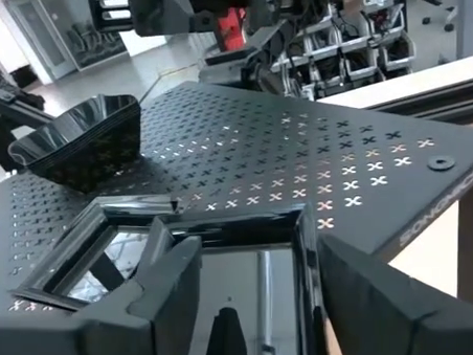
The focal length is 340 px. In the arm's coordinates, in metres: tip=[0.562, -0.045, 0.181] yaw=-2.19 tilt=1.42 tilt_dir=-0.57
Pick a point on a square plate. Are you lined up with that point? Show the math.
Square plate: at (247, 288)
Spot straight below the gripper: (269, 280)
Gap right in the image: about -0.007 m
Gap up in the image: about -0.002 m
Image right, in the arm's axes = (cos(yaw), sin(yaw)) = (cos(-2.19), sin(-2.19)) = (-0.580, -0.814)
Image up, in the arm's axes = (-sin(yaw), cos(yaw)) = (0.814, -0.580)
Move = gap right * image right + gap up * image up = -0.007 * (-0.580, -0.814) + (-0.002) * (0.814, -0.580) = (0.002, 0.007) m
Target = tip + move = (0.562, -0.045) + (0.002, 0.007) = (0.564, -0.038) m
Distance to move = sqrt(0.002^2 + 0.007^2) = 0.007 m
Lined up (within 0.02 m)? 0.007 < 0.02, so yes
